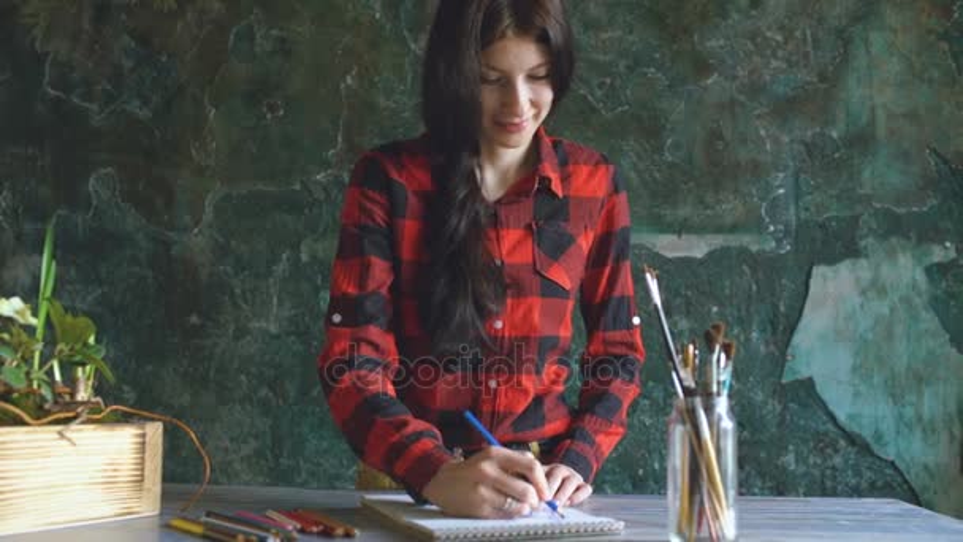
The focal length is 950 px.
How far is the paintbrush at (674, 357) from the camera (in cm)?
105.8
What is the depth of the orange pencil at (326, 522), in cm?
120.8
